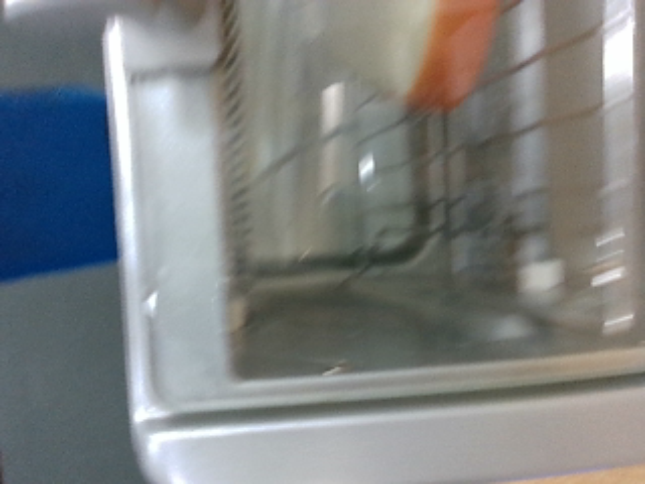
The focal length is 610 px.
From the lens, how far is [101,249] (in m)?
0.185

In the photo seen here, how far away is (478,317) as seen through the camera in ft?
0.637

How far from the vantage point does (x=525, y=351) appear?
15.3cm

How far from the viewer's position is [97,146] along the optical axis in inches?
6.93

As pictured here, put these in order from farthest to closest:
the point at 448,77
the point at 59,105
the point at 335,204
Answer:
1. the point at 335,204
2. the point at 448,77
3. the point at 59,105

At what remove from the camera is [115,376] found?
1.668ft

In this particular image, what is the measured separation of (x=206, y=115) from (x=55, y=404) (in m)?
0.444

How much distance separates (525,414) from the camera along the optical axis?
140mm

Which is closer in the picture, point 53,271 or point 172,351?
point 172,351

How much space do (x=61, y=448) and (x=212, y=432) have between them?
0.433 meters

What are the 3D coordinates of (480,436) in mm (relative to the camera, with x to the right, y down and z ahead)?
(33, 44, 139)

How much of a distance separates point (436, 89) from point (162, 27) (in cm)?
9.7

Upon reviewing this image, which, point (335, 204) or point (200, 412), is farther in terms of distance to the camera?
point (335, 204)

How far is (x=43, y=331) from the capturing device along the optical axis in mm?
499

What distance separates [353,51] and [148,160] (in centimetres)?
13.4

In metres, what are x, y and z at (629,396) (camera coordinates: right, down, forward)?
(0.068, 0.036, 0.143)

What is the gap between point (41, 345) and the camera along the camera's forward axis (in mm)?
499

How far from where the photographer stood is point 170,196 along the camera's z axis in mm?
139

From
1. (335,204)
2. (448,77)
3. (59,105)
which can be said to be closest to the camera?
(59,105)

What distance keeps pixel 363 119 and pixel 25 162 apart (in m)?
0.218

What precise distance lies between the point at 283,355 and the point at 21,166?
3.43 inches

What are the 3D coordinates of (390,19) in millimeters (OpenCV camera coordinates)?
(19, -76, 212)

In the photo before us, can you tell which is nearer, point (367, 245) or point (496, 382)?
point (496, 382)
